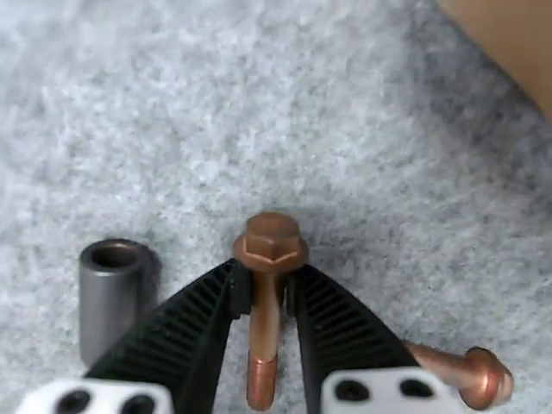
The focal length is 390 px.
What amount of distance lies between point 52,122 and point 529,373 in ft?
0.60

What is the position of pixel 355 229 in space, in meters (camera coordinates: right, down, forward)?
(0.029, 0.009, 0.124)

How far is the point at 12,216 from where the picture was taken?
11.8cm

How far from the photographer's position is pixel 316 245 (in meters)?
0.13

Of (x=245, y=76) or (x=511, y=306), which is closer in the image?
(x=245, y=76)

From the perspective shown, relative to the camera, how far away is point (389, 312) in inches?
5.36

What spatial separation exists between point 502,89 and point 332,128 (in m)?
0.05

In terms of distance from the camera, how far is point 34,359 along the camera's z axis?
0.453 feet

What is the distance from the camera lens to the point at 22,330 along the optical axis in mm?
134

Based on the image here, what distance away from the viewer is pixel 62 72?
0.339ft

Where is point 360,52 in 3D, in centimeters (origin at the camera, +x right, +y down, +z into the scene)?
(2.6, -4.0, 10.5)

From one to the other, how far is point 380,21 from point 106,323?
11.6cm

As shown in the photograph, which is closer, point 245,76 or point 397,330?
point 245,76

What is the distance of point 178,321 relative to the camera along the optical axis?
101 millimetres

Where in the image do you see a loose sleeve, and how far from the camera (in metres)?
(112, 289), 0.114 metres

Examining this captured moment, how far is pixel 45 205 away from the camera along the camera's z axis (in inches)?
4.63

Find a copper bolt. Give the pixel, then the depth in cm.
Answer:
(269, 250), 10.5 cm

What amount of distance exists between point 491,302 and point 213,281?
3.75 inches
